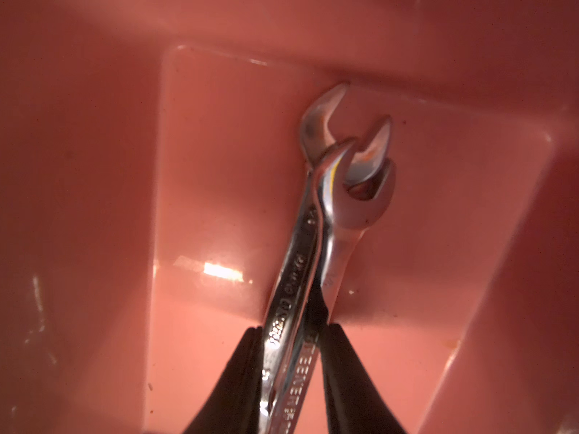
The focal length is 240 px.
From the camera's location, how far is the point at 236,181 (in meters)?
0.087

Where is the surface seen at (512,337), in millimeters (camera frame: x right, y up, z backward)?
(79, -40, -89)

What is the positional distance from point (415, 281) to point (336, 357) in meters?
0.044

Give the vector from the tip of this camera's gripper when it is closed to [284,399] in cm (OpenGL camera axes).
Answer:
(0.0, -1.8, 0.0)

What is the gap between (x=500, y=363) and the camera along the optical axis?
0.302 ft

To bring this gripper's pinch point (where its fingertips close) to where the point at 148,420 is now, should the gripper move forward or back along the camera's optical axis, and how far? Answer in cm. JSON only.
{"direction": "forward", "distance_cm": 2.6}

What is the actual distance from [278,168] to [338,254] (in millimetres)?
35

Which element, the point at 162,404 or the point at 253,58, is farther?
the point at 162,404

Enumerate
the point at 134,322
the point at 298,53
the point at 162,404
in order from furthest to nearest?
the point at 162,404, the point at 134,322, the point at 298,53

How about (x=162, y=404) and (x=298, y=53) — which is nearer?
(x=298, y=53)

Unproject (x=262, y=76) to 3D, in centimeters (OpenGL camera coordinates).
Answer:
(-0.9, 4.2, -7.7)

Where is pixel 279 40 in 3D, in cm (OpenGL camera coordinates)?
(-0.3, 5.1, -7.4)

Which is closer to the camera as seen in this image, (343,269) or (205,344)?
(343,269)

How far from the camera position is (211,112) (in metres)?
0.080

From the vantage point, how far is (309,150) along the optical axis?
7.9 cm

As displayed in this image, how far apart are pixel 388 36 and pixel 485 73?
0.108 ft

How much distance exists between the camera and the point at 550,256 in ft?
0.271

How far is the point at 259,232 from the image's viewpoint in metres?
0.094

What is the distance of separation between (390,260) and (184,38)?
0.334ft

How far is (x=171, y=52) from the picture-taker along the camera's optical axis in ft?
0.243

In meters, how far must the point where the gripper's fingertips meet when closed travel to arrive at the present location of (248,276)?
0.030

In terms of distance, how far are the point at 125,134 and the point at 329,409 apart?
9.8cm

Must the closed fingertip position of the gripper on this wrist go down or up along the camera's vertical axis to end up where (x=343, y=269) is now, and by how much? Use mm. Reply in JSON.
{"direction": "up", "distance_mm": 31}

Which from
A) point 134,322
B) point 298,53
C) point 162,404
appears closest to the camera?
point 298,53

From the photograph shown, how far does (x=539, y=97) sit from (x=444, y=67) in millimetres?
33

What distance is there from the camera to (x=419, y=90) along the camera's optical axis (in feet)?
0.256

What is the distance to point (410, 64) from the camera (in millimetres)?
74
